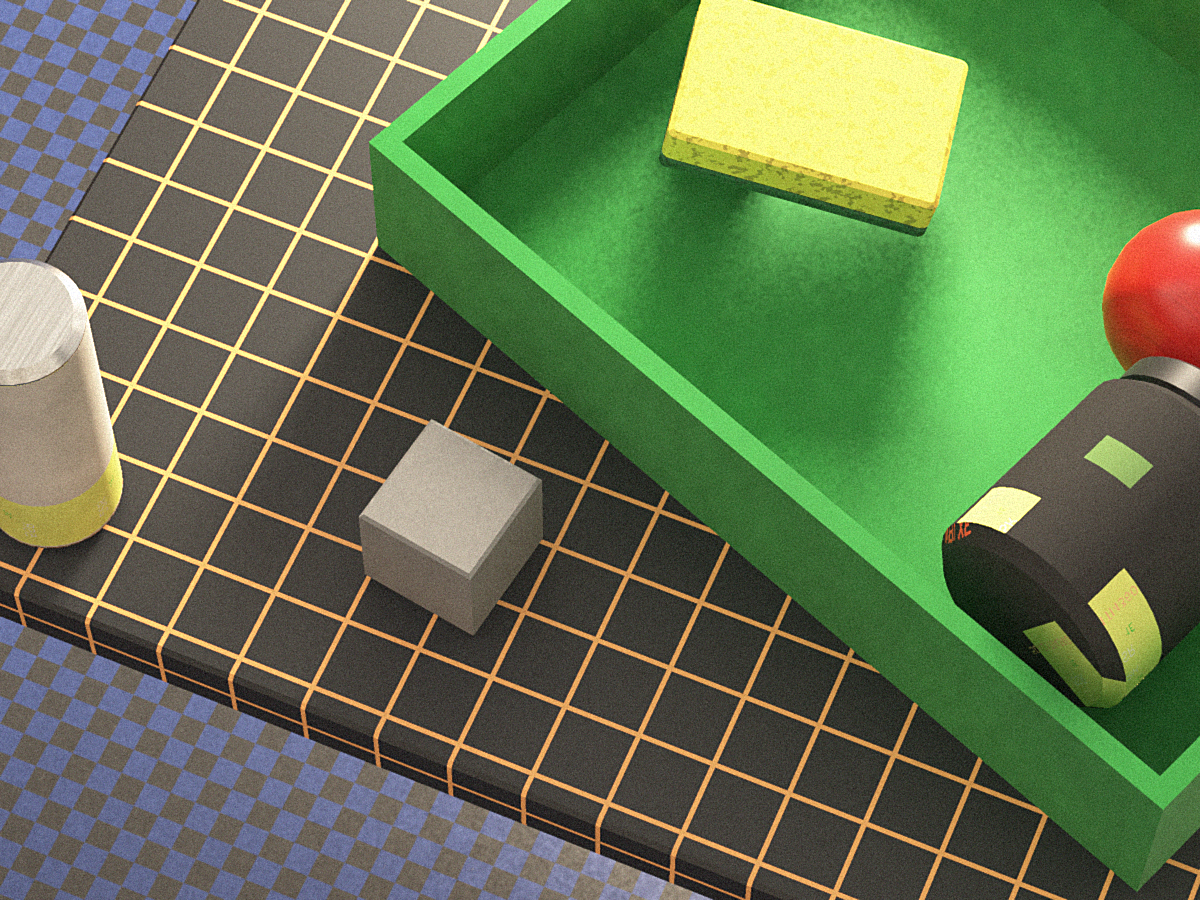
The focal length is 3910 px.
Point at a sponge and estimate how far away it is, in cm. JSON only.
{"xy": [814, 114], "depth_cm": 152.6}
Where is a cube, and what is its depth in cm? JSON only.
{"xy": [452, 526], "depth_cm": 145.2}
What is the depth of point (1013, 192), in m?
1.58
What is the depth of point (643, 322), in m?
1.55
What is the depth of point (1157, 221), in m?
1.57
